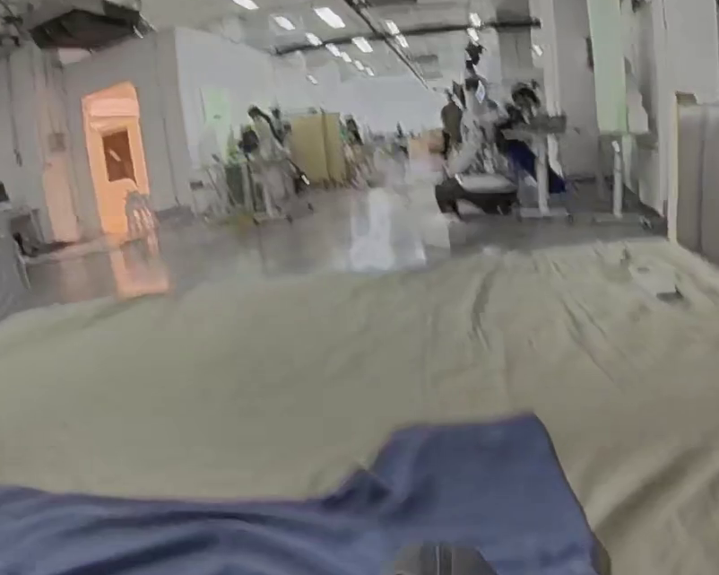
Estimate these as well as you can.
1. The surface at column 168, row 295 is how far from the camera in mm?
1272
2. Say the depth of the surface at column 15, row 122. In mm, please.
6616
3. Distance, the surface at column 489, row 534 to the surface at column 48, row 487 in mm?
495
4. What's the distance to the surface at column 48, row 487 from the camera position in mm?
502
